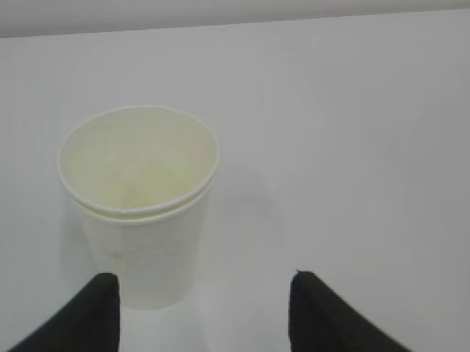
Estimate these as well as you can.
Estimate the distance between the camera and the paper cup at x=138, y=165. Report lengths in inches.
9.1 inches from the camera.
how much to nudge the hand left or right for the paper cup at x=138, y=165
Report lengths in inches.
1.3 inches to the left, more or less.
